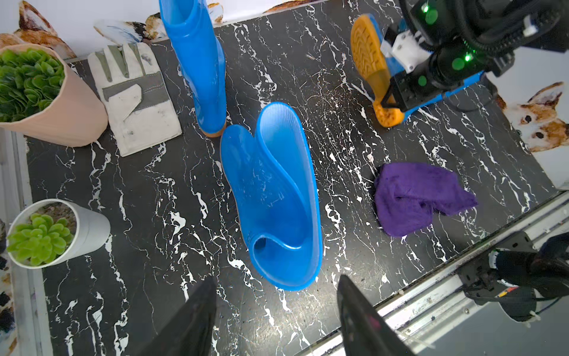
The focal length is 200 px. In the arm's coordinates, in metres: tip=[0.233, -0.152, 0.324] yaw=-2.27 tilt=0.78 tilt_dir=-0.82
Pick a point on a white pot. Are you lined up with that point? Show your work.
White pot: pixel (89, 228)
Where the gripper would land if lowered straight down: (259, 251)
Offset right in the image ≈ -0.270 m
Offset up in the image ≈ 0.035 m
Image right, in the arm's axes = (cos(yaw), sin(yaw)) = (cos(-2.27), sin(-2.27)) = (-0.644, -0.765)
Image up, in the arm's axes = (-sin(yaw), cos(yaw)) = (0.765, -0.644)
Move = offset right · image right + offset up · image up = -0.270 · (-0.644, -0.765) + 0.035 · (0.765, -0.644) = (0.201, 0.184) m
New position = tip + move = (0.233, -0.152) + (0.201, 0.184) = (0.434, 0.032) m
Length of the move = √(0.201² + 0.184²) = 0.273 m
Lined up (within 0.02 m)? 0.273 ≥ 0.02, so no
